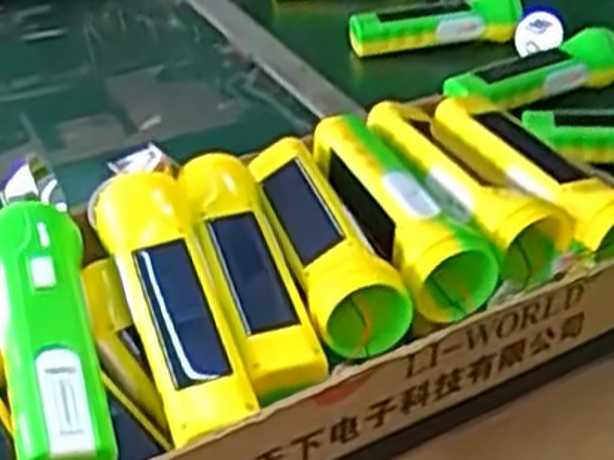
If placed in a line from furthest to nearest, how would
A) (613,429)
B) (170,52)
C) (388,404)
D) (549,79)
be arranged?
(170,52), (549,79), (613,429), (388,404)

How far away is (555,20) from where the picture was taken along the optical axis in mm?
1011

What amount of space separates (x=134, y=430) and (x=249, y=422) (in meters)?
0.087

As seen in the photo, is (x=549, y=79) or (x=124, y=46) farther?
(x=124, y=46)

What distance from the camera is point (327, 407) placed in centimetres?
48.4

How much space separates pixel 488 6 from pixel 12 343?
2.209 ft

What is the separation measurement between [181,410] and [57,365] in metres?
0.062

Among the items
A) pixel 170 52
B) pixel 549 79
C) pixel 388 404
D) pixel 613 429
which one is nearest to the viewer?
pixel 388 404

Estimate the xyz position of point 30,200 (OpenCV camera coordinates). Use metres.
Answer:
(-0.151, -0.016, 0.577)

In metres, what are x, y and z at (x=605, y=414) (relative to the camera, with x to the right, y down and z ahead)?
(0.164, 0.102, 0.573)

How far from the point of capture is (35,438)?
18.59 inches

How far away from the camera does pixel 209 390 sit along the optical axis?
480mm

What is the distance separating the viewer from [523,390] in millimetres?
577

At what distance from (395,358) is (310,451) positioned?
6.0 centimetres

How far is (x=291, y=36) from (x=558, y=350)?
753 millimetres

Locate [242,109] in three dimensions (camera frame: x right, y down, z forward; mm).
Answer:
(-57, -106, 924)

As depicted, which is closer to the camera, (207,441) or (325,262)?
(207,441)

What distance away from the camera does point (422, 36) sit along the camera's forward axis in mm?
1037

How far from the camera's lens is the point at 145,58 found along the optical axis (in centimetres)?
100.7

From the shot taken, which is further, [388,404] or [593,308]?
[593,308]

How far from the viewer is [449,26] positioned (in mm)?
1011

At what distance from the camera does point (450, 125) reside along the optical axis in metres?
0.683

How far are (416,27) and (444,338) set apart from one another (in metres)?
0.579
